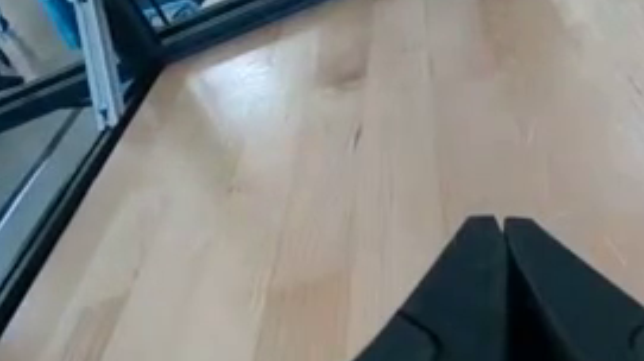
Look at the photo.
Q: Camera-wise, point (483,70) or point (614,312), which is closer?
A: point (614,312)
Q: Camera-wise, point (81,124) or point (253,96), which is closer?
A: point (253,96)
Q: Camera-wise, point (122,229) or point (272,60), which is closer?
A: point (122,229)
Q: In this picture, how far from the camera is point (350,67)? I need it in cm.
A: 58.1
